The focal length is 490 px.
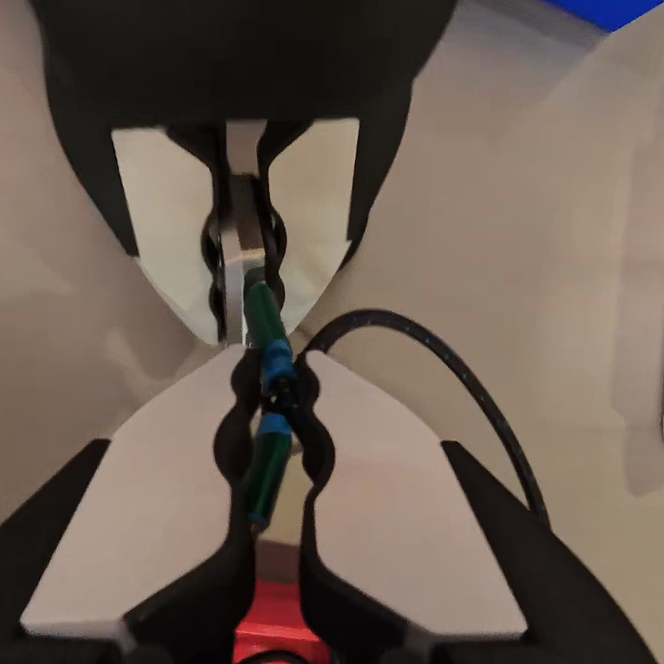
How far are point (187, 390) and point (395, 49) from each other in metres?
0.073

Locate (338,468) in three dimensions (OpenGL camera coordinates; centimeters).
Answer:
(0.1, -2.5, -8.6)

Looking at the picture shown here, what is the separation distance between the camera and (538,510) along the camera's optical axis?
1.133 ft

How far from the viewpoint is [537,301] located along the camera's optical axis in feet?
1.323

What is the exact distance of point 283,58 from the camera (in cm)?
5.4

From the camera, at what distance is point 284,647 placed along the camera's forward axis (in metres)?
0.284

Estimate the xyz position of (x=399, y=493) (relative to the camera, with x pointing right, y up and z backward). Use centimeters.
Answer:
(1.1, -2.8, -8.1)

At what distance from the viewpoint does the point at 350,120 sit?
0.148m

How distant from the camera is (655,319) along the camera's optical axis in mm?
453

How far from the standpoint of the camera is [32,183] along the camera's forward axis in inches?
10.43

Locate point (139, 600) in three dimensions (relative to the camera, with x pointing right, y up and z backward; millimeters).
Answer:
(-26, -36, -59)

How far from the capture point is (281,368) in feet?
0.428

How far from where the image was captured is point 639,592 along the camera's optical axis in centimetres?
41.6
